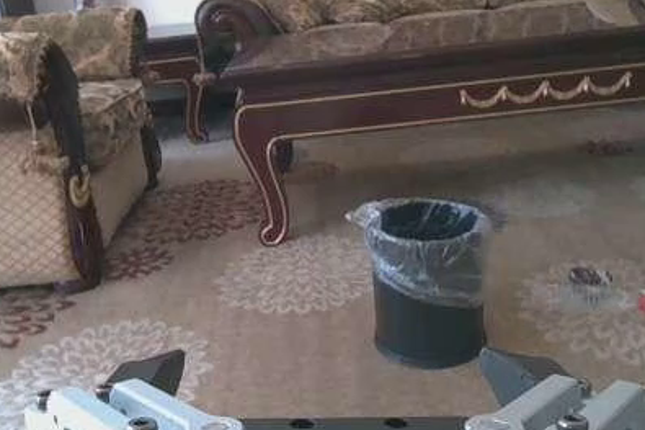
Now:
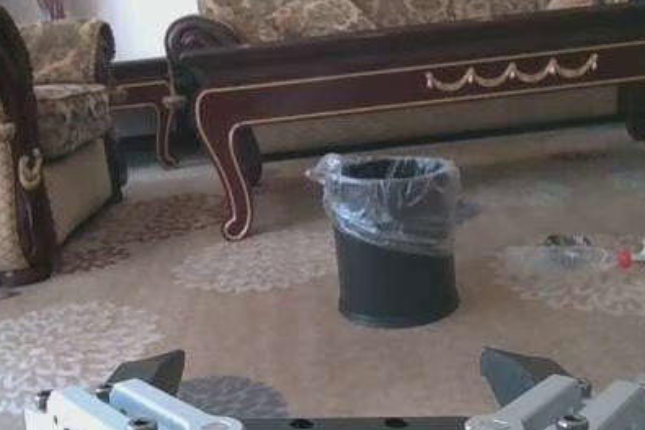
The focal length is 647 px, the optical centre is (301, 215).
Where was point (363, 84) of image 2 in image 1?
[398, 101]
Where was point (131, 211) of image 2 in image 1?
[167, 200]
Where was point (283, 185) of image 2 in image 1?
[314, 172]
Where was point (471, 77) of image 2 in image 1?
[504, 94]
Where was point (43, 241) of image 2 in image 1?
[93, 250]
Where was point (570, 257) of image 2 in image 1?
[593, 293]
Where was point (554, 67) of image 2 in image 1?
[587, 85]
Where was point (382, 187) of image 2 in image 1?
[421, 248]
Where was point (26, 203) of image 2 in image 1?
[78, 221]
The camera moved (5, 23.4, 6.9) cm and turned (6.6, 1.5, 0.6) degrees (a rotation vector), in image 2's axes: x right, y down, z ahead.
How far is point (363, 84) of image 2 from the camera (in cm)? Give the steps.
Same point in image 1: (398, 101)
Lens distortion: small
With the camera's turn undone = (398, 101) rotated by (-6.6, -1.5, -0.6) degrees = (379, 176)
Parallax in y = 176 - 84 = 92 px
Pixels from centre = 176 - 215 = -39 px
Depth = (focal length * move down - pixels from centre * move ahead) / parallax = (647 * 23.4 - (-39) * 6.9) / 92 = (15139.8 - (-269.1)) / 92 = 15408.9 / 92 = 167.5 cm
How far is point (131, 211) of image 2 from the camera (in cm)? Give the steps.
Same point in image 1: (167, 200)
Lens distortion: small
With the camera's turn undone = (167, 200) rotated by (-6.6, -1.5, -0.6) degrees = (149, 276)
Parallax in y = 276 - 211 = 65 px
Pixels from centre = 276 - 215 = 61 px
Depth = (focal length * move down - pixels from centre * move ahead) / parallax = (647 * 23.4 - 61 * 6.9) / 65 = (15139.8 - 420.9) / 65 = 14718.9 / 65 = 226.4 cm
